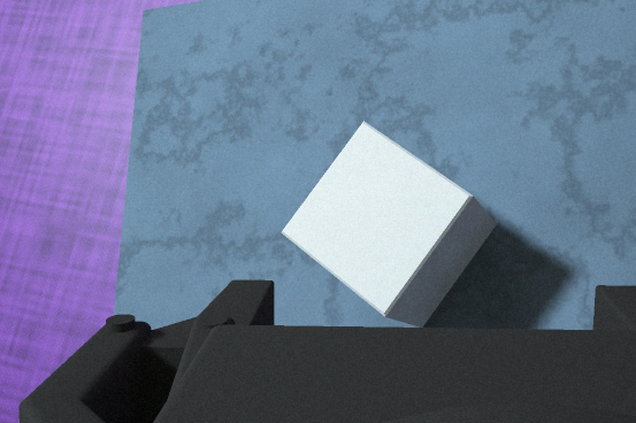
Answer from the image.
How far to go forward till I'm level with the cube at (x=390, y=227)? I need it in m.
0.075 metres
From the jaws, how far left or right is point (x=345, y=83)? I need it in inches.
Left 1.1 inches
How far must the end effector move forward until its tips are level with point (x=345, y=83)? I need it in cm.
15.2 centimetres
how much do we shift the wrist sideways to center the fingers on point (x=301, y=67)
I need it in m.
Left 0.046 metres
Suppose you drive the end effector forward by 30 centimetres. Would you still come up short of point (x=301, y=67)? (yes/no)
No
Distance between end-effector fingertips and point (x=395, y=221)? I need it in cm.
7.5 centimetres
